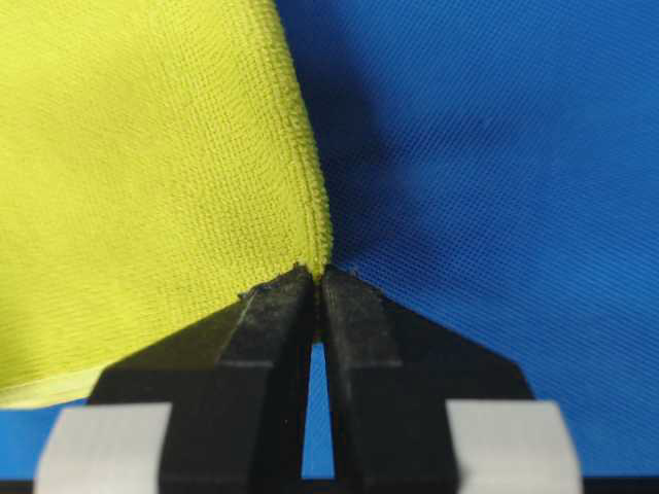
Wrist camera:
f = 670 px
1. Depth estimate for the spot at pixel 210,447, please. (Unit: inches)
3 in
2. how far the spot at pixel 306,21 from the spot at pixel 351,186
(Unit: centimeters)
5 cm
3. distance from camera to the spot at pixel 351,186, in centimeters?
20 cm
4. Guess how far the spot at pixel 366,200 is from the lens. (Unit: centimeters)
20 cm
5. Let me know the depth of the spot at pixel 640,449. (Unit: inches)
8 in
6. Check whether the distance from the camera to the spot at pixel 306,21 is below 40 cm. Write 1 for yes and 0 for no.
1
